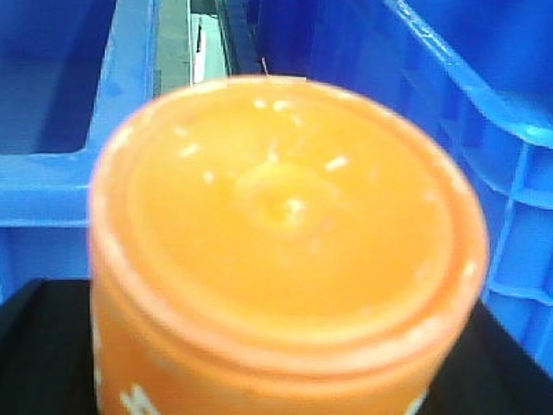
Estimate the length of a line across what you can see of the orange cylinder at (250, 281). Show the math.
True size ≈ 4.4 cm
Edges: (91, 281), (483, 281)
Size in the image = 483 - 91 = 392 px
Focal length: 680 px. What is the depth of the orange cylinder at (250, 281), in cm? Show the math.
Distance from the camera = focal length × true size / size in the image = 680 × 4.4 / 392 = 7.6 cm
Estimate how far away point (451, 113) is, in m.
0.324
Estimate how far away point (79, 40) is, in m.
0.650
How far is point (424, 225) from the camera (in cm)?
8.1
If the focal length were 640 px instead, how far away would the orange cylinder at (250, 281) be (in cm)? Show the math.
Distance from the camera = focal length × true size / size in the image = 640 × 4.4 / 392 = 7.2 cm
